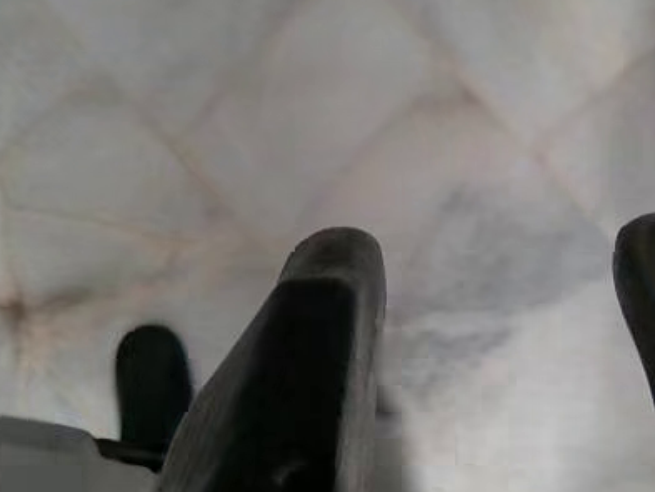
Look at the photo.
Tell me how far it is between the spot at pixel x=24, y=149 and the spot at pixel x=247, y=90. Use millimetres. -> 228 mm.
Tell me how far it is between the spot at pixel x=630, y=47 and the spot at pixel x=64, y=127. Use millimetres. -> 578 mm.
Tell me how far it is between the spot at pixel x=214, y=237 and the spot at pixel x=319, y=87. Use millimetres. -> 182 mm.
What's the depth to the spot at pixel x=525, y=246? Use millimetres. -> 668 mm.
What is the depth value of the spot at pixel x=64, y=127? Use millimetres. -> 704 mm.
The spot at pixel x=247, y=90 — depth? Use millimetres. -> 689 mm.
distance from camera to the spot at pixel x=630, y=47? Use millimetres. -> 661 mm.
